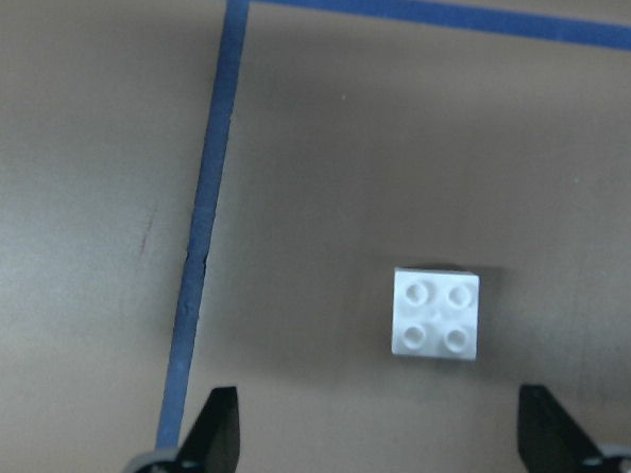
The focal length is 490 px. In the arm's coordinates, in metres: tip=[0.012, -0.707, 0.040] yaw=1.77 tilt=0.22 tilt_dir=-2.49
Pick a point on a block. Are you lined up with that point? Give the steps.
Block: at (436, 302)
Spot straight below the gripper: (383, 366)
Offset right in the picture ≈ 0.021 m
Offset up in the picture ≈ 0.027 m
Picture right, in the arm's axes = (cos(yaw), sin(yaw)) = (cos(1.77), sin(1.77)) = (-0.198, 0.980)
Picture up, in the arm's axes = (-sin(yaw), cos(yaw)) = (-0.980, -0.198)
Move = offset right × picture right + offset up × picture up = 0.021 × (-0.198, 0.980) + 0.027 × (-0.980, -0.198) = (-0.031, 0.015) m
New position = tip + move = (0.012, -0.707) + (-0.031, 0.015) = (-0.019, -0.692) m
Distance to move = √((-0.031)² + 0.015²) = 0.034 m
Lined up (within 0.02 m)? 0.034 ≥ 0.02, so no
